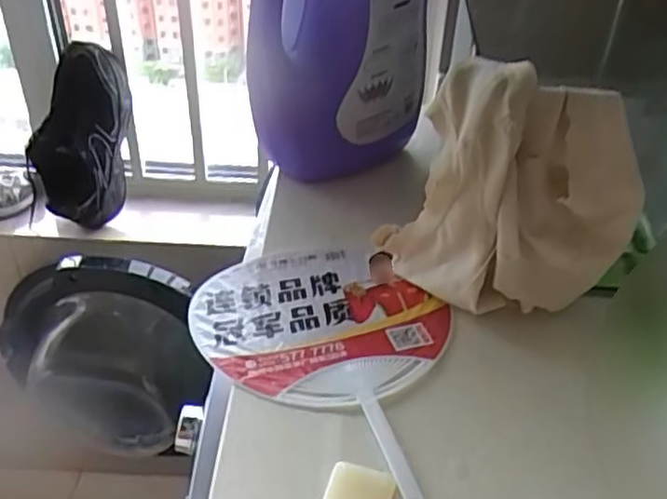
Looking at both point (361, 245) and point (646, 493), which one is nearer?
point (646, 493)

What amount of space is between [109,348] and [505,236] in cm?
72.6

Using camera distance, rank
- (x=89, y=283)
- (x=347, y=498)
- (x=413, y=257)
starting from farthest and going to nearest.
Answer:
(x=89, y=283), (x=413, y=257), (x=347, y=498)

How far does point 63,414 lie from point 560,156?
2.946 ft

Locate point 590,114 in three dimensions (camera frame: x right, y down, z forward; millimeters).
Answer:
(189, -100, 496)

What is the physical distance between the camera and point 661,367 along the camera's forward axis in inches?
20.56

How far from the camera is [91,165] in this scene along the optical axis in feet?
3.296

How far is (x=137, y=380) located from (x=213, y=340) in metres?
0.491

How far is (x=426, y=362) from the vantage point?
0.531 m

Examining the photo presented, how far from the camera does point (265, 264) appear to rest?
2.030ft

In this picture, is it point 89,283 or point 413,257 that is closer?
point 413,257

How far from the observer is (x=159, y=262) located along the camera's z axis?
3.324 ft

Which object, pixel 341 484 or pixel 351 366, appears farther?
pixel 351 366

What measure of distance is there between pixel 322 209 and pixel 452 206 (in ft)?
0.809

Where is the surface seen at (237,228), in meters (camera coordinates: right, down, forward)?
(-0.170, -0.037, 1.187)

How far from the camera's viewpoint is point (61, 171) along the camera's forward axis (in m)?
1.003

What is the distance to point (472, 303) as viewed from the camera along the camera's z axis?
556 millimetres

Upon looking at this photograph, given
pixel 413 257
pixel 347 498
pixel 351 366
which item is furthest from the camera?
pixel 413 257

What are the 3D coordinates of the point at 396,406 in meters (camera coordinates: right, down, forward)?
(0.046, 0.116, 0.497)

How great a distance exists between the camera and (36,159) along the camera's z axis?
100.9cm

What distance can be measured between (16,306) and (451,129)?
2.710 feet

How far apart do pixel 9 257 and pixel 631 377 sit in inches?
38.23

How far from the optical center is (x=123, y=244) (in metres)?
1.054
